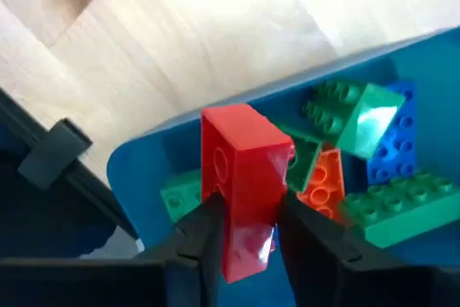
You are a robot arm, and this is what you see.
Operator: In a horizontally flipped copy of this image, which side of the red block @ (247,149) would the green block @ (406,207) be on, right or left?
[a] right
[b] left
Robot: b
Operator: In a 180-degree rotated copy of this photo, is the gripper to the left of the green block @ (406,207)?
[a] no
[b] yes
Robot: a
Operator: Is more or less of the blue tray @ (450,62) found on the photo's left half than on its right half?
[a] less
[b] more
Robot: a
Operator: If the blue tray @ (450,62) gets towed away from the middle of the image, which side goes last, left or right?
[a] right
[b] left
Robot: b
